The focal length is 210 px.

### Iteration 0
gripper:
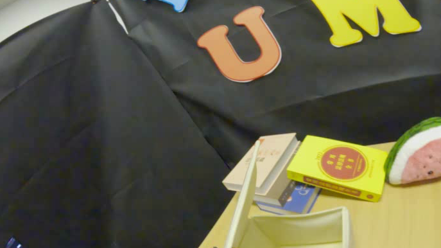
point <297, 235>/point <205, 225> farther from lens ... point <205, 225>
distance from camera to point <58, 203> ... 62.9 cm
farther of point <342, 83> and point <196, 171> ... point <196, 171>
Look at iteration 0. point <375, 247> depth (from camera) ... 26.3 cm
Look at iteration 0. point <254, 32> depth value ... 74.4 cm

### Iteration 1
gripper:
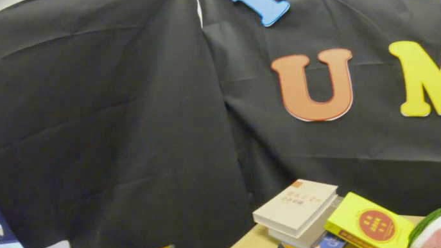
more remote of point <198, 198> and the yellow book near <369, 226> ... point <198, 198>
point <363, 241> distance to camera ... 34.5 cm
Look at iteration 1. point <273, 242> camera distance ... 54.2 cm
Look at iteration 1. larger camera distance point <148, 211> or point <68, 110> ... point <148, 211>
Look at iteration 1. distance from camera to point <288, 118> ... 87.0 cm
